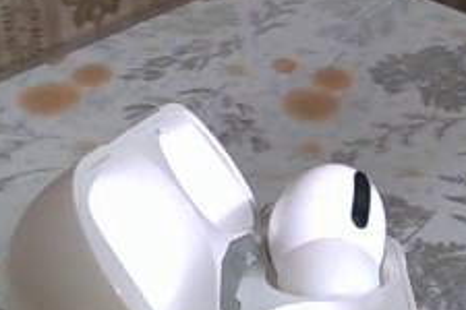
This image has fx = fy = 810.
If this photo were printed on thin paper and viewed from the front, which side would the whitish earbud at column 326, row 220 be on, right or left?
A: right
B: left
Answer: A
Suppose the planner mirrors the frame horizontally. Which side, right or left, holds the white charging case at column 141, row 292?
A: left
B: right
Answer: B
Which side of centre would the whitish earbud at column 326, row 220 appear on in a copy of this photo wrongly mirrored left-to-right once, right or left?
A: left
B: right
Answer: A
